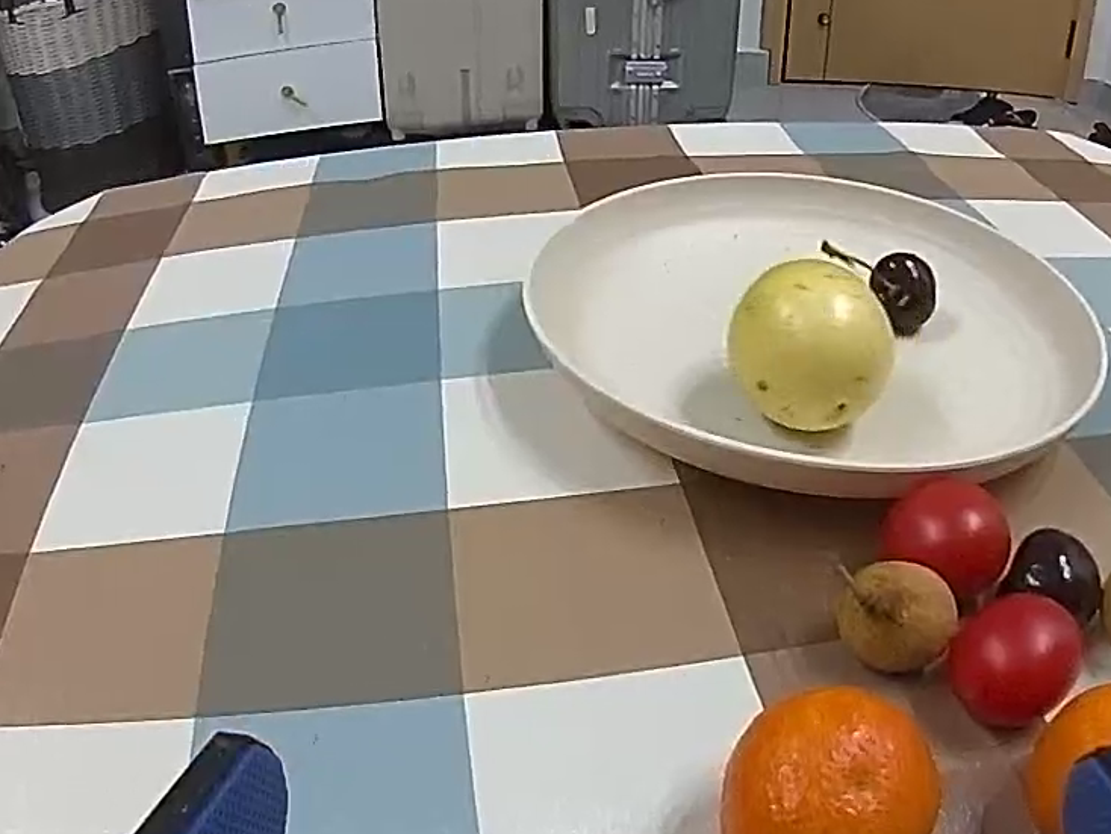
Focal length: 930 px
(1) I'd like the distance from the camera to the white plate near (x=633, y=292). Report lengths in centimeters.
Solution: I'd estimate 33.9 centimeters.
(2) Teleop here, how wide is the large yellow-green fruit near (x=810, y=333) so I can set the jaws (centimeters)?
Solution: About 4.6 centimeters.
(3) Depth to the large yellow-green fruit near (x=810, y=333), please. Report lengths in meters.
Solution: I'd say 0.254 meters.
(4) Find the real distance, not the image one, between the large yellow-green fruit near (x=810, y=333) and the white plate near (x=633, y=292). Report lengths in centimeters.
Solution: The distance is about 10.4 centimeters.
